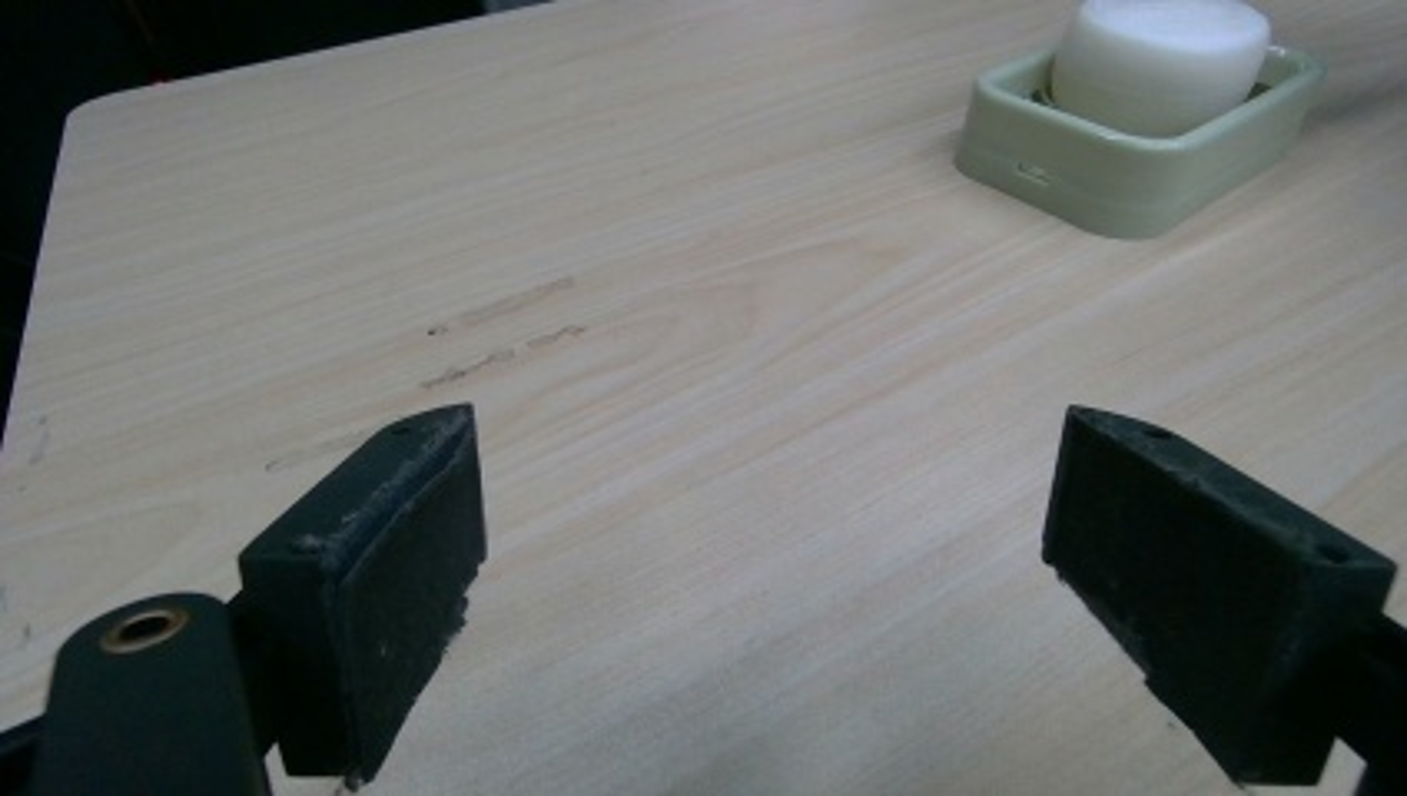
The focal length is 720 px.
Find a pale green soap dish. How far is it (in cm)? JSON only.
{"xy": [1116, 180], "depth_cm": 24.1}
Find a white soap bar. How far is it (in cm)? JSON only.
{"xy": [1159, 58], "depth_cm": 24.1}
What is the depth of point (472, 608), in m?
0.16
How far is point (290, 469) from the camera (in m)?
0.19
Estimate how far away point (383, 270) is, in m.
0.26
